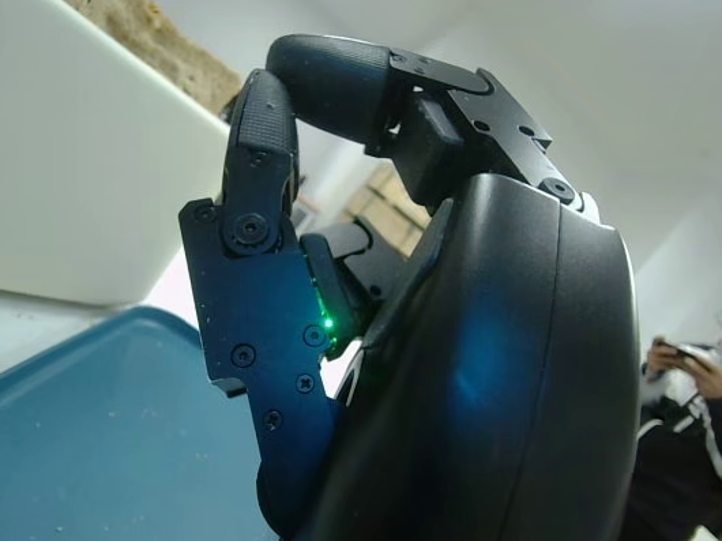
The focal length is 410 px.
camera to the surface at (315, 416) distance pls Roughly 71 millimetres from the viewpoint.
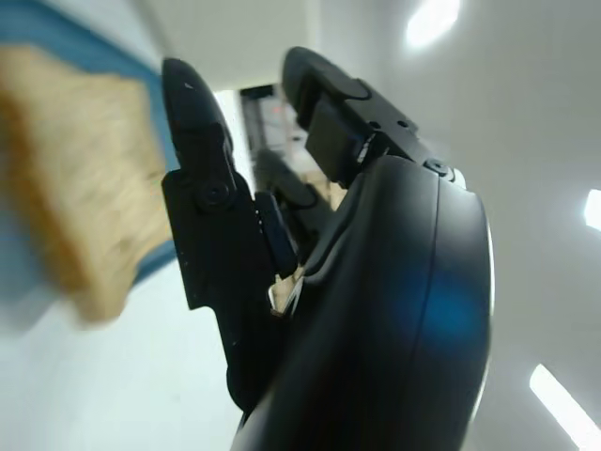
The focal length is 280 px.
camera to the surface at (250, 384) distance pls Roughly 68 millimetres from the viewpoint.
